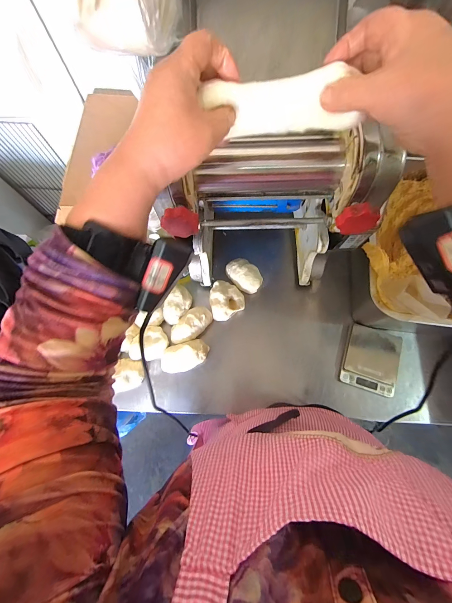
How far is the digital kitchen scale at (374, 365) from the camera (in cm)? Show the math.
Edge pixels: (377, 329), (364, 390)
Actual size ≈ 12.8 cm
Size in the image = sqrt((377 - 364)^2 + (390 - 329)^2) = 62 px
Focal length ≈ 260 px
Depth = focal length * actual size / size in the image = 260 * 12.8 / 62 = 53.7 cm
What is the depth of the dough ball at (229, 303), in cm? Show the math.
Edge pixels: (223, 280), (223, 321)
Actual size ≈ 9.3 cm
Size in the image = 321 - 280 = 41 px
Depth = focal length * actual size / size in the image = 260 * 9.3 / 41 = 59.0 cm
